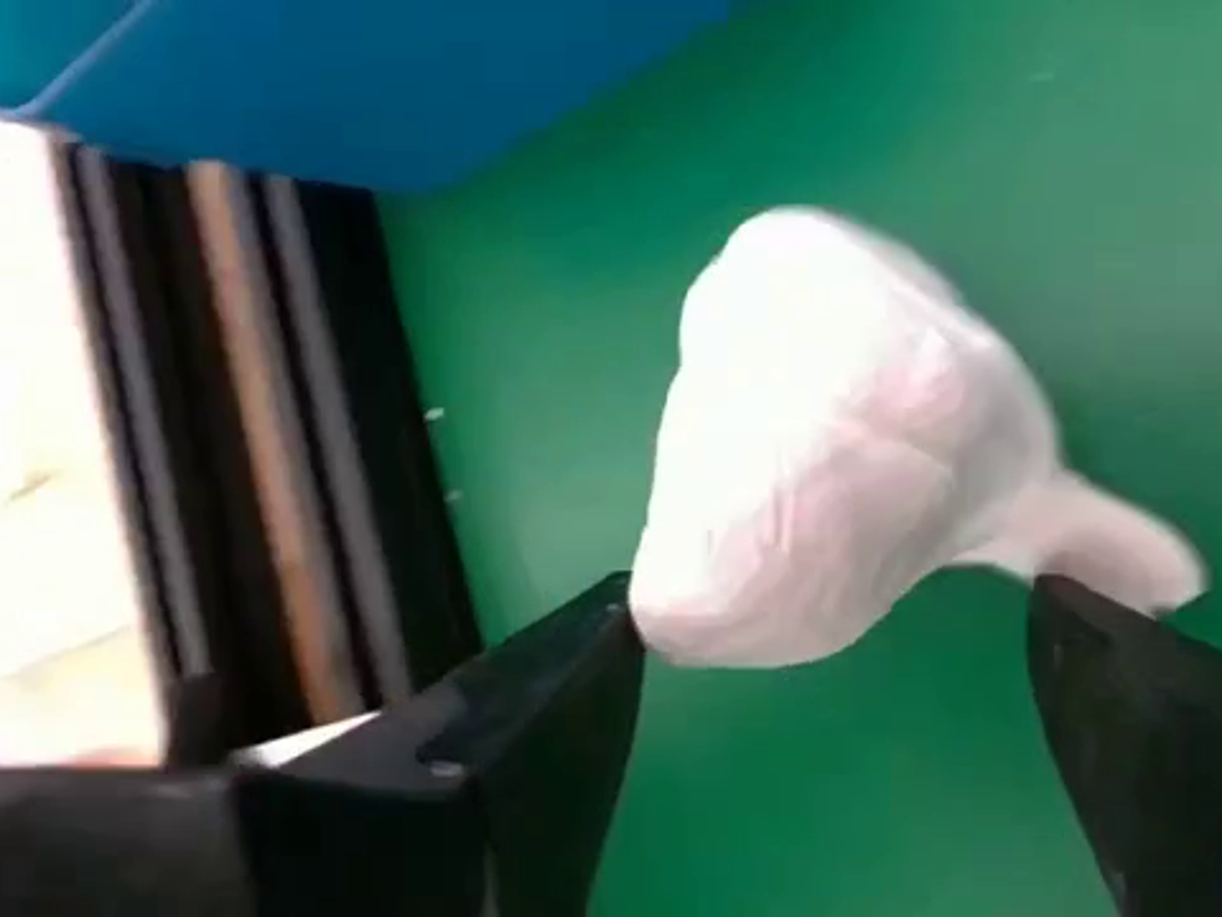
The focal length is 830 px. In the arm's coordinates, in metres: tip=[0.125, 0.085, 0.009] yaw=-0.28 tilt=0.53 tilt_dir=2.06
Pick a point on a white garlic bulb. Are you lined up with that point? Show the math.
White garlic bulb: at (843, 436)
Where the gripper would land: (811, 611)
Gap right in the picture ≈ 0.007 m
Gap up in the picture ≈ 0.023 m
Picture right, in the arm's axes = (cos(yaw), sin(yaw)) = (cos(-0.28), sin(-0.28)) = (0.961, -0.276)
Picture up, in the arm's axes = (-sin(yaw), cos(yaw)) = (0.276, 0.961)
Move = gap right × picture right + gap up × picture up = 0.007 × (0.961, -0.276) + 0.023 × (0.276, 0.961) = (0.013, 0.020) m
New position = tip + move = (0.125, 0.085) + (0.013, 0.020) = (0.138, 0.105) m
Length of the move = √(0.013² + 0.020²) = 0.024 m
Lined up (within 0.02 m)? 0.024 ≥ 0.02, so no
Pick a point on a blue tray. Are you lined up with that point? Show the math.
Blue tray: at (296, 52)
Where the gripper would land: (811, 611)
Gap right in the picture ≈ -0.065 m
Gap up in the picture ≈ 0.076 m
Picture right, in the arm's axes = (cos(yaw), sin(yaw)) = (cos(-0.28), sin(-0.28)) = (0.961, -0.276)
Picture up, in the arm's axes = (-sin(yaw), cos(yaw)) = (0.276, 0.961)
Move = gap right × picture right + gap up × picture up = -0.065 × (0.961, -0.276) + 0.076 × (0.276, 0.961) = (-0.041, 0.091) m
New position = tip + move = (0.125, 0.085) + (-0.041, 0.091) = (0.084, 0.176) m
Length of the move = √((-0.041)² + 0.091²) = 0.100 m
Lined up (within 0.02 m)? 0.100 ≥ 0.02, so no
